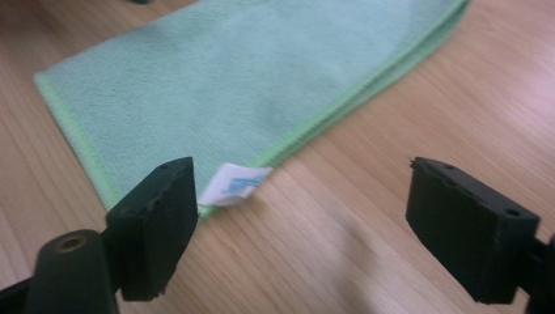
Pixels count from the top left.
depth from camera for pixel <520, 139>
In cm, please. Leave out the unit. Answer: 15.6
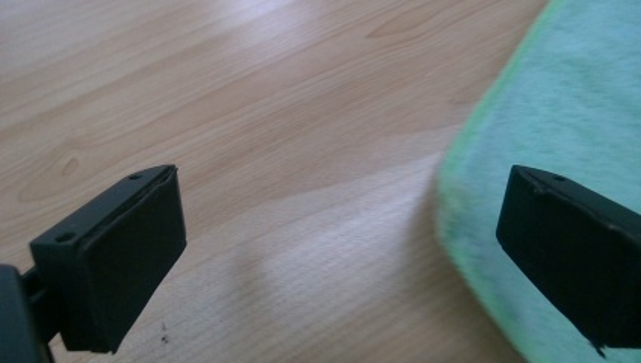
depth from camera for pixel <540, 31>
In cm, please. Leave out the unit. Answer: 16.3
